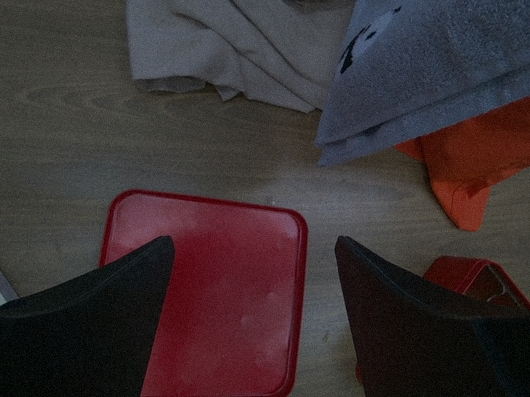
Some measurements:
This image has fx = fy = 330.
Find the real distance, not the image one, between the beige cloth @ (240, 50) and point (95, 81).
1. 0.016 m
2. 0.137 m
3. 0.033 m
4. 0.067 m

2

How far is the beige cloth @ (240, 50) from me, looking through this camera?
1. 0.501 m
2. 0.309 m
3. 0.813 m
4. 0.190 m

2

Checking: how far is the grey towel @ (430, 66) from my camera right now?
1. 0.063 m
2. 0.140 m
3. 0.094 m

2

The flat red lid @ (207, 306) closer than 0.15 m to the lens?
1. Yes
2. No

2

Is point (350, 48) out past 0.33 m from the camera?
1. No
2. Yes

1

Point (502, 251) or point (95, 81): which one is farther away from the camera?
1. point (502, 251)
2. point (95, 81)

1

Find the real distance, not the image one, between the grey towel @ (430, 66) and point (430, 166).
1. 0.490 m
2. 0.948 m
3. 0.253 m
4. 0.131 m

3

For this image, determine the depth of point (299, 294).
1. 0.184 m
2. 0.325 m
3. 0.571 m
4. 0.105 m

2

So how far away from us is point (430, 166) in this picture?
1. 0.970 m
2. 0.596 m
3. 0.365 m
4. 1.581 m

3

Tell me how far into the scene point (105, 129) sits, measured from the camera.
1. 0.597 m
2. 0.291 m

2

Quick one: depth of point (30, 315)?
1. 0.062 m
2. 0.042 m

1

